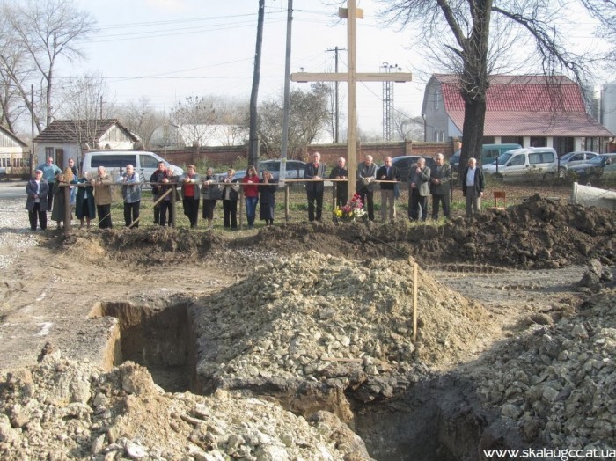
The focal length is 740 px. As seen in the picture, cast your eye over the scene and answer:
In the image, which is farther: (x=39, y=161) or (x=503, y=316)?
(x=39, y=161)

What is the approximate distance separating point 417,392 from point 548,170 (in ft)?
74.3

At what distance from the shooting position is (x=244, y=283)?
10.9 m

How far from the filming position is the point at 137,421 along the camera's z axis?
550cm

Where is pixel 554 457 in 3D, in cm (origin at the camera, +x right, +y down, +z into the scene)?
(204, 188, 614)

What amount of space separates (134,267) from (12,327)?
15.7 ft

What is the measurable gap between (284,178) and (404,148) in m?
15.1

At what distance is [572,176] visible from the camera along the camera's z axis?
1019 inches

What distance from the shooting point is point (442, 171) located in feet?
55.6

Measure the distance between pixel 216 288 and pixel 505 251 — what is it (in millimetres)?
5978

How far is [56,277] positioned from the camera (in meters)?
13.5

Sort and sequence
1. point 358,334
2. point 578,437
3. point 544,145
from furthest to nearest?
point 544,145 > point 358,334 > point 578,437

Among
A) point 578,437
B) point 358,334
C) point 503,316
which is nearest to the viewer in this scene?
point 578,437

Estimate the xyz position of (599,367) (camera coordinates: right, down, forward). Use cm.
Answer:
(263, 123, 671)

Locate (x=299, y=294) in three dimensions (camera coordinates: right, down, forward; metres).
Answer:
(-0.11, 0.84, 9.78)

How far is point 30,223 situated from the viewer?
1741 cm

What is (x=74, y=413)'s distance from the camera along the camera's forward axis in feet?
18.6

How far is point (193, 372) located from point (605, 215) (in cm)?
1027

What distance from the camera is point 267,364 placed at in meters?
8.29

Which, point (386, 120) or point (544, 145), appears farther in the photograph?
point (386, 120)

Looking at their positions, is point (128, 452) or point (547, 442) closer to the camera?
point (128, 452)

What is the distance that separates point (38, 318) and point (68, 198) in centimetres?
640

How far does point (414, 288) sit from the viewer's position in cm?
907
